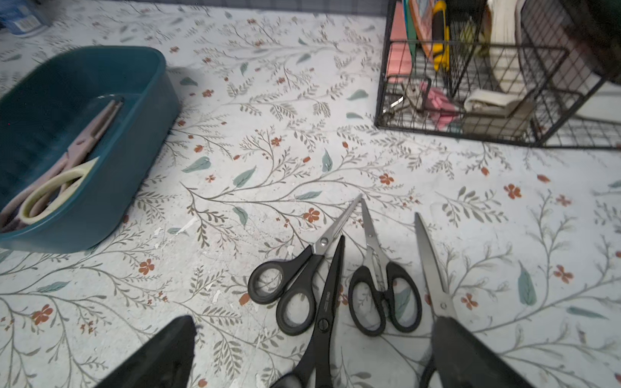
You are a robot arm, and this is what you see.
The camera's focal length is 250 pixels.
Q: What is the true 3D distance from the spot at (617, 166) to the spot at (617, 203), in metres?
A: Just about 0.048 metres.
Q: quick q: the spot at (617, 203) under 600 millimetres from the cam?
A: yes
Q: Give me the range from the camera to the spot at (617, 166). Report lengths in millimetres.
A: Roughly 264 millimetres.
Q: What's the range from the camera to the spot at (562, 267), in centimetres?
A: Approximately 21.9 centimetres.
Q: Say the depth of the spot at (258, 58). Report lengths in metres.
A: It's about 0.408 metres away.
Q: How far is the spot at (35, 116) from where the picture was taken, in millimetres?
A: I'd estimate 311 millimetres.
